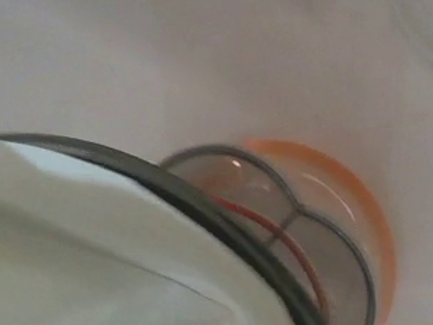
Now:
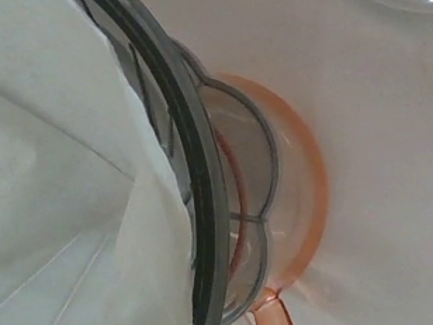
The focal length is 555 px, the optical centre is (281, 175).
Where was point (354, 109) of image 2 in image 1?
[424, 180]
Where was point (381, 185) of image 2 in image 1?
out of view
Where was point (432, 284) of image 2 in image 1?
out of view
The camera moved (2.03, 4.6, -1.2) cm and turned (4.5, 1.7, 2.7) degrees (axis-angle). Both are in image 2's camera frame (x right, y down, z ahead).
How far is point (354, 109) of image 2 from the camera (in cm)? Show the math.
Same point in image 1: (424, 180)
Lens distortion: small
With the camera's turn undone = (424, 180) rotated by (-4.5, -1.7, -2.7) degrees = (408, 217)
Shift in y = 217 - 109 = 108 px
Pixels from centre = 217 - 175 = 42 px
Depth = (focal length · move down - pixels from centre · move ahead) / shift = (555 · 4.6 - 42 · (-1.2)) / 108 = (2553 - (-50.4)) / 108 = 2603.4 / 108 = 24.1 cm
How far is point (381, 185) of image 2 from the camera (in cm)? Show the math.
Same point in image 1: out of view, so can't triangulate
Depth by eye ≈ 23.7 cm
